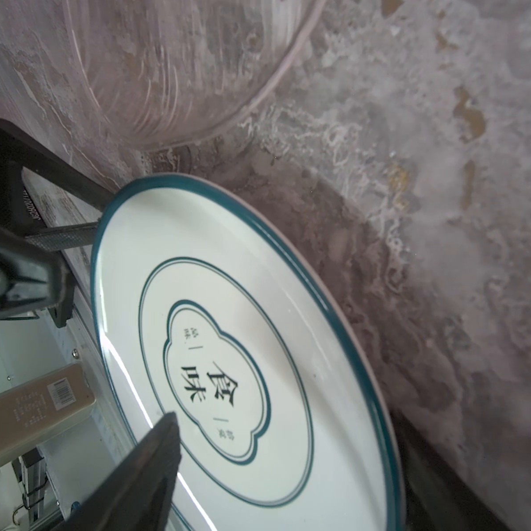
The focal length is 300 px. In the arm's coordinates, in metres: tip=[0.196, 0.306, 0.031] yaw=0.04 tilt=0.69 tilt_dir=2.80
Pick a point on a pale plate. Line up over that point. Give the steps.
Pale plate: pixel (226, 338)
Going straight down, the gripper lands at: (299, 410)
Gap right in the image ≈ -0.036 m
Gap up in the image ≈ 0.014 m
Image right, in the arm's axes = (cos(yaw), sin(yaw)) = (cos(0.04), sin(0.04)) = (0.999, 0.040)
Image up, in the arm's axes = (-sin(yaw), cos(yaw)) = (-0.040, 0.999)
Move = gap right · image right + gap up · image up = -0.036 · (0.999, 0.040) + 0.014 · (-0.040, 0.999) = (-0.037, 0.013) m
New position = tip + move = (0.196, 0.306) + (-0.037, 0.013) = (0.159, 0.319) m
Distance to move = √((-0.037)² + 0.013²) = 0.039 m
Lined up already (within 0.02 m)? 0.039 ≥ 0.02, so no
